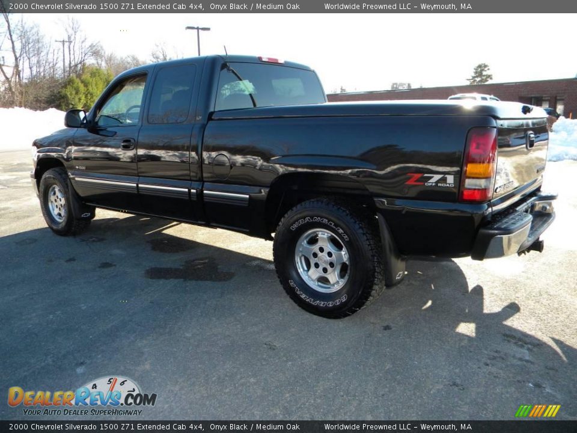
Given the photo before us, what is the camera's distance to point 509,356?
2713 millimetres

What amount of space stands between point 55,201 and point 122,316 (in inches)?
118

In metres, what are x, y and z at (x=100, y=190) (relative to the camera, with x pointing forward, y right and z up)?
(4.85, -2.10, 0.29)

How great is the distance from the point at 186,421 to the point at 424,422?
3.94 feet

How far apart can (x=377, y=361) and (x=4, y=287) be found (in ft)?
10.9

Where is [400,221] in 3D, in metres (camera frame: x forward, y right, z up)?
(2.87, 0.74, -0.03)

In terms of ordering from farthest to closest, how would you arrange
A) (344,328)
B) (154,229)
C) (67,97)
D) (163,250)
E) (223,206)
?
(67,97), (154,229), (163,250), (223,206), (344,328)

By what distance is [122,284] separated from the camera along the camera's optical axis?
393 centimetres

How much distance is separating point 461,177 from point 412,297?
1.37 meters

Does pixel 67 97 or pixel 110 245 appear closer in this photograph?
pixel 110 245

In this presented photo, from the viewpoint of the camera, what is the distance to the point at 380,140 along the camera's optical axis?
2.81 m

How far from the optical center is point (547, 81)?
1153 inches

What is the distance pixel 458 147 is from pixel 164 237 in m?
3.95

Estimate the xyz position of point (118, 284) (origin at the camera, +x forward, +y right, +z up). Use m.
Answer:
(3.95, -1.55, -0.61)

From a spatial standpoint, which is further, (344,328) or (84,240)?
(84,240)

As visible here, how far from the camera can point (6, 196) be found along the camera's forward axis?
8141 millimetres

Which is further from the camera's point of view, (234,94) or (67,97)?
(67,97)

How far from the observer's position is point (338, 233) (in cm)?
310

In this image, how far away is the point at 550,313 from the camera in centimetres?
327

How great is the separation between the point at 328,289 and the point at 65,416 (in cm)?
185

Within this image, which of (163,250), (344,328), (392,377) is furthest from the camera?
(163,250)

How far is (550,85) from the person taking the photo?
96.3 ft

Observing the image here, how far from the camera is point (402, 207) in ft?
9.27
